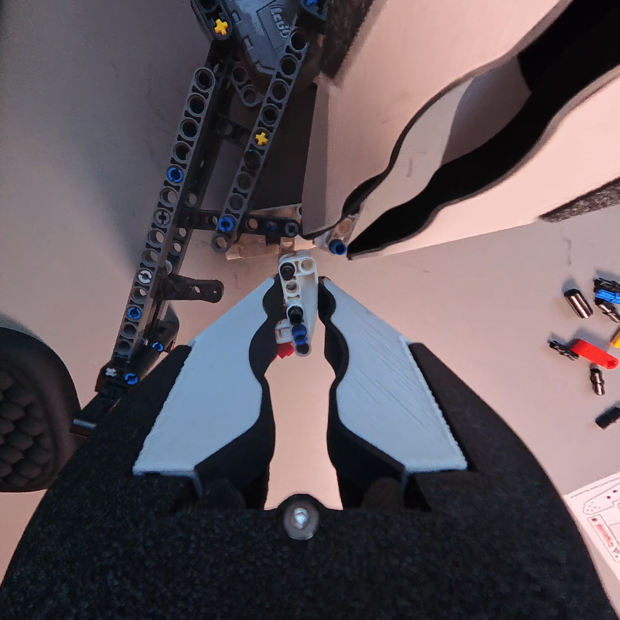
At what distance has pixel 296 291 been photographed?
0.13m

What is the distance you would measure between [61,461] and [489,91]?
331 mm

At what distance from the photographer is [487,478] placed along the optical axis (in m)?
0.06

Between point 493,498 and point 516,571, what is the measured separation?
0.01 m

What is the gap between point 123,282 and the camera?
198 millimetres

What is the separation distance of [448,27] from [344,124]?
0.03 m

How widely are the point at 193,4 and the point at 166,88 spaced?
7.0cm

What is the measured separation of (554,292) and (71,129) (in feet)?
0.92

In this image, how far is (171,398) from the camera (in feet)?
0.25

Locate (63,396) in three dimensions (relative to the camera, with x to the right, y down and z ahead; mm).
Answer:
(-168, 58, 214)

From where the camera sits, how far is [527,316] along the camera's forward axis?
0.619 feet

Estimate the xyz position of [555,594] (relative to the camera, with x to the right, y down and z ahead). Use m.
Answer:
(0.036, 0.042, 0.048)

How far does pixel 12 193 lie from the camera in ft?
0.61

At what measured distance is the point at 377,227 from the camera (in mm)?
115

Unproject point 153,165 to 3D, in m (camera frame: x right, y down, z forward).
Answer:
(-0.088, -0.080, 0.177)

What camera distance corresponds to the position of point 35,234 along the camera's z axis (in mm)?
193

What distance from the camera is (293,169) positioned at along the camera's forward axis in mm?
174

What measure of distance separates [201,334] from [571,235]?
194 millimetres
